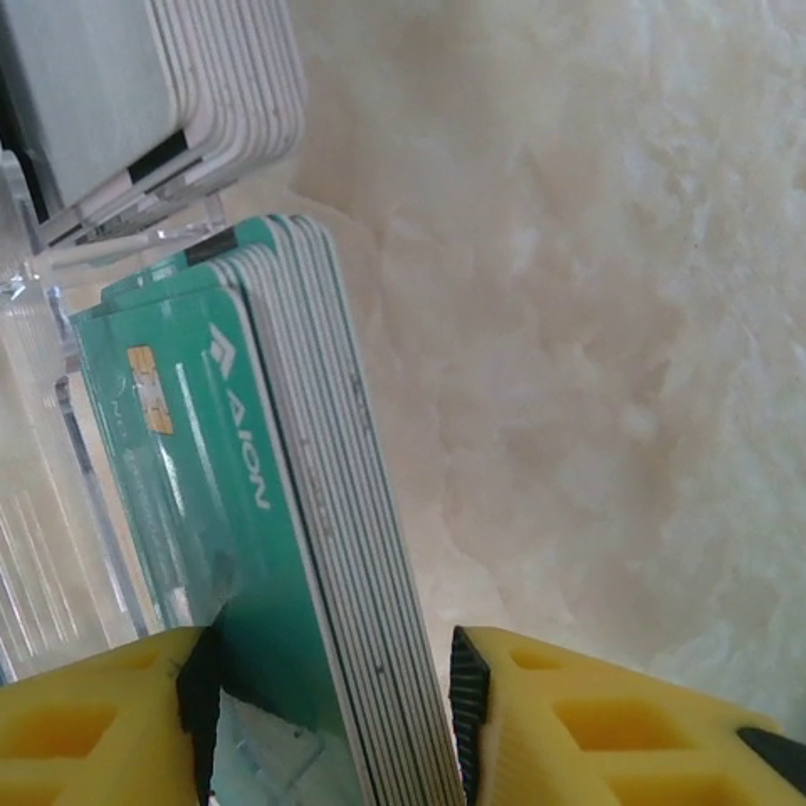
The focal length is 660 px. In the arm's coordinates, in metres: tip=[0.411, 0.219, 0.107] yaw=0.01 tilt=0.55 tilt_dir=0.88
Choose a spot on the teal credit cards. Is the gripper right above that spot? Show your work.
Teal credit cards: pixel (299, 554)
Where the gripper would land: (337, 659)
Error right in the picture ≈ -0.011 m
Error up in the picture ≈ 0.020 m
Picture right, in the arm's axes = (cos(yaw), sin(yaw)) = (cos(0.01), sin(0.01)) = (1.000, 0.010)
Picture up, in the arm's axes = (-sin(yaw), cos(yaw)) = (-0.010, 1.000)
Move = error right · picture right + error up · picture up = -0.011 · (1.000, 0.010) + 0.020 · (-0.010, 1.000) = (-0.011, 0.020) m
New position = tip + move = (0.411, 0.219) + (-0.011, 0.020) = (0.400, 0.239) m
Length of the move = √((-0.011)² + 0.020²) = 0.023 m
Lined up (within 0.02 m)? 0.023 ≥ 0.02, so no
